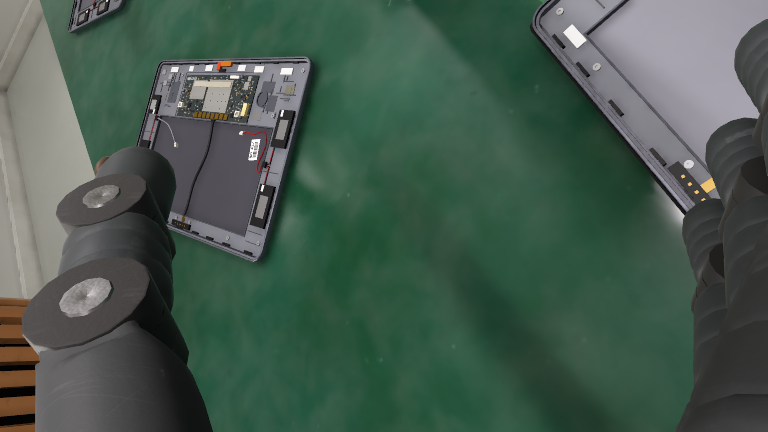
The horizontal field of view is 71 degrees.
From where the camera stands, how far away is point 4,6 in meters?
3.40

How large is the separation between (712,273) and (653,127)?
0.602 feet

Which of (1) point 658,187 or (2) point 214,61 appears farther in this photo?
(2) point 214,61

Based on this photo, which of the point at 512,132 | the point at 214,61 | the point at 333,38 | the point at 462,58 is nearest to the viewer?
the point at 512,132

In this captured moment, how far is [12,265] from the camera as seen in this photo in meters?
2.69

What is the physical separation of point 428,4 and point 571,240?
0.22 metres

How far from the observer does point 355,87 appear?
1.497 ft

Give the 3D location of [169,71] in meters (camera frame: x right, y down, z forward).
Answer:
(-0.265, -0.178, 0.661)

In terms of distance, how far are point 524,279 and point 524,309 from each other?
1.8 centimetres

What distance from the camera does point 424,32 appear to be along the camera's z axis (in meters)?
0.42

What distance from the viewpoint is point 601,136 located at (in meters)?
0.32

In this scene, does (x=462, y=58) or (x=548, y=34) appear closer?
(x=548, y=34)

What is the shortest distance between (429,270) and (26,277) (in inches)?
115.90

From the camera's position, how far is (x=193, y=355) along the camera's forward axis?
1.743 ft

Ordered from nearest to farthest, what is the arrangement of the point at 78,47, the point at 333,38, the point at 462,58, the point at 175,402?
the point at 175,402 < the point at 462,58 < the point at 333,38 < the point at 78,47

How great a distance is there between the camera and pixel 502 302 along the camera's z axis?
13.30 inches

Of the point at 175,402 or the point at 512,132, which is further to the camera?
the point at 512,132

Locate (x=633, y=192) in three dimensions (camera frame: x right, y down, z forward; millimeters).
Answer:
(140, -13, 301)

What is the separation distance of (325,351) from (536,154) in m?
0.22

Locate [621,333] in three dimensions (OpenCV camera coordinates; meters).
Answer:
(0.129, 0.064, 0.292)

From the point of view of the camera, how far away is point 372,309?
40.1 centimetres

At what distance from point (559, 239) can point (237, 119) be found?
0.36 meters

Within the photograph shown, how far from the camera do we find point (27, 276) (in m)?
2.68
